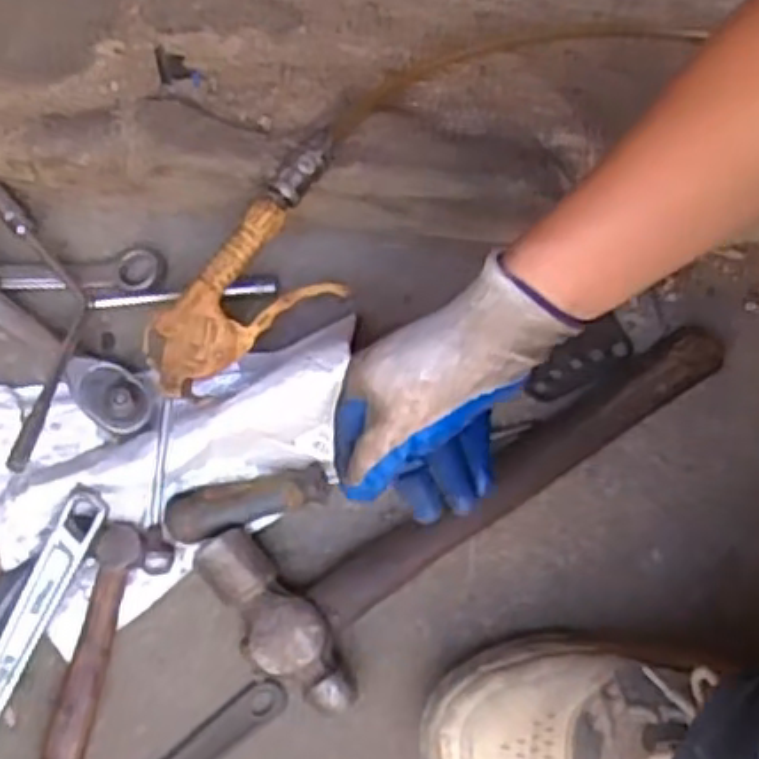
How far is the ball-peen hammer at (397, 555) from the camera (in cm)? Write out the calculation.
Edge pixels: (204, 579), (723, 346)
Physical size across the line of sight ≈ 36.1 cm
Size in pixels = √((723 - 204)² + (579 - 346)²) = 569 px
Focal length ≈ 1050 px
Depth = focal length × physical size / size in pixels = 1050 × 36.1 / 569 = 66.6 cm
